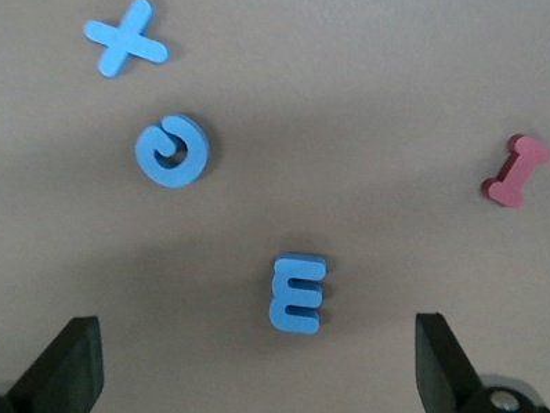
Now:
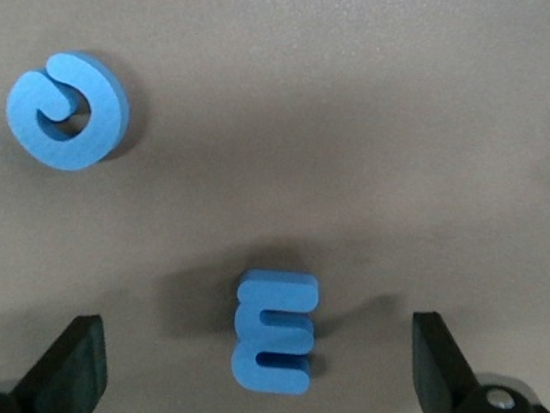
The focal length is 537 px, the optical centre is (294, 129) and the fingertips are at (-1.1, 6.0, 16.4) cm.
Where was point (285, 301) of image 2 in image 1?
[304, 273]
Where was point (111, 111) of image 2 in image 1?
[200, 151]
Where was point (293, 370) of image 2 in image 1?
[309, 318]
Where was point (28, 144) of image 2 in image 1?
[147, 170]
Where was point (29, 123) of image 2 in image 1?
[149, 158]
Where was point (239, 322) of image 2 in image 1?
[275, 285]
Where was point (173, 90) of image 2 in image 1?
[237, 138]
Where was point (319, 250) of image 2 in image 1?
[327, 241]
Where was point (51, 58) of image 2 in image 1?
[164, 118]
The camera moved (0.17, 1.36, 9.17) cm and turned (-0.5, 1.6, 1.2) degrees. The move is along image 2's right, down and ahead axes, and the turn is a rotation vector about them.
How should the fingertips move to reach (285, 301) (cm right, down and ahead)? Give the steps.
Match in image 1: (304, 273)
Lens distortion: small
Without the rotation = (304, 273) rotated by (0.5, -1.6, -1.2) degrees = (292, 268)
Disparity in y = 268 - 301 = -33 px
Pixels from centre = 268 - 129 = 139 px
Depth = (focal length * move down - pixels from centre * move ahead) / disparity = (537 * 1.36 - 139 * 9.17) / (-33) = (730.32 - 1274.63) / (-33) = -544.31 / (-33) = 16.5 cm
Right of the camera = (x - centre x) * depth / focal length = (285 - 294) * 16.5 / 537 = -0.3 cm
Down from the camera = (y - centre y) * depth / focal length = (301 - 129) * 16.5 / 537 = 5.3 cm
Offset = (right, down, depth) - fingertips = (-0.3, 5.3, 16.5) - (-1.1, 6.0, 16.4) = (0.8, -0.7, 0.1) cm
Between the fingers? yes
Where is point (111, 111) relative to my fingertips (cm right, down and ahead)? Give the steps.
Match in image 1: (200, 151)
Lens distortion: small
Without the rotation = (200, 151) rotated by (0.5, -1.6, -1.2) degrees = (185, 149)
Disparity in x = 185 - 111 = 74 px
Pixels from centre = 185 - 294 = -109 px
Depth = (focal length * move right - pixels from centre * move ahead) / disparity = (537 * 0.17 - (-109) * 9.17) / 74 = (91.29 - (-999.53)) / 74 = 1090.82 / 74 = 14.7 cm
Right of the camera = (x - centre x) * depth / focal length = (111 - 294) * 14.7 / 537 = -5.0 cm
Down from the camera = (y - centre y) * depth / focal length = (111 - 129) * 14.7 / 537 = -0.5 cm
Offset = (right, down, depth) - fingertips = (-5.0, -0.5, 14.7) - (-1.1, 6.0, 16.4) = (-3.9, -6.5, -1.7) cm
Between the fingers? no
